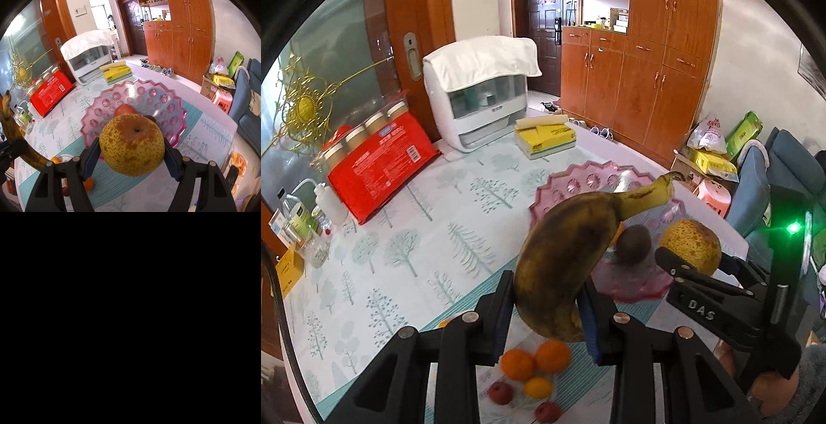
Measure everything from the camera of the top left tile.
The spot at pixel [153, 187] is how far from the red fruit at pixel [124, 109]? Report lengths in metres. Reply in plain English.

The vector from the red fruit at pixel [124, 109] to the spot at pixel [153, 187] has a length of 0.205 metres.

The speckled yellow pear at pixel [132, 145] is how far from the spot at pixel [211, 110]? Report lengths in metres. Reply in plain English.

The vector from the spot at pixel [211, 110] to the speckled yellow pear at pixel [132, 145] has a length of 0.345 metres.

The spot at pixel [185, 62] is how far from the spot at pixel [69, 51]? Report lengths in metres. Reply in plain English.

The vector from the spot at pixel [69, 51] to the spot at pixel [185, 62] has a length of 1.716 metres.

